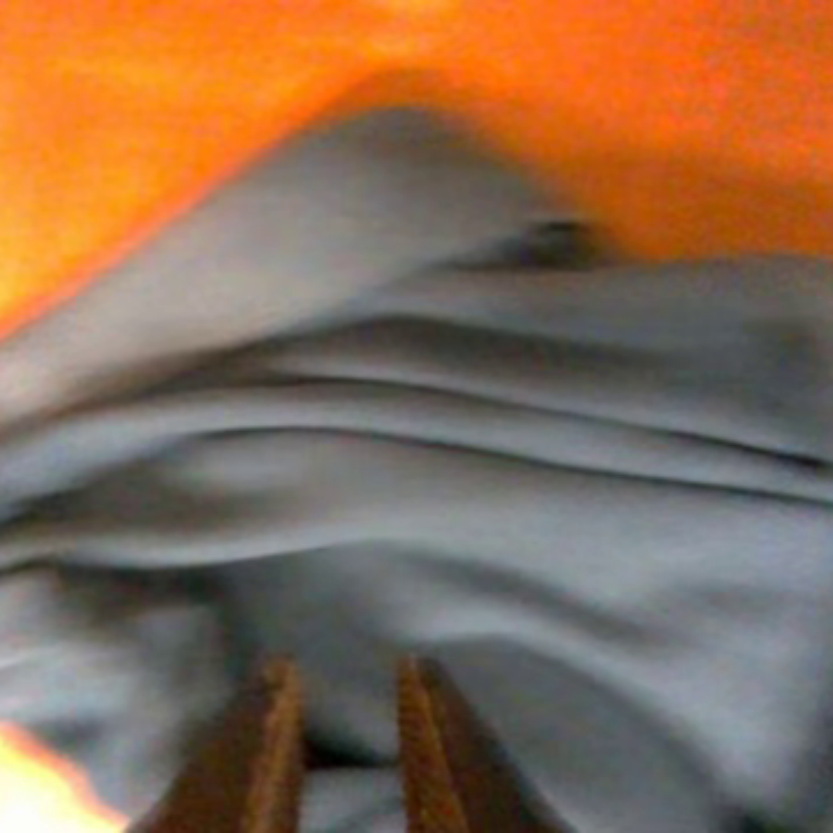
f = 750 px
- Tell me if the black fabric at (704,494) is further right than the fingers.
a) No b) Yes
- b)
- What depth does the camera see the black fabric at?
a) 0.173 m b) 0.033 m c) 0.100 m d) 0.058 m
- a)
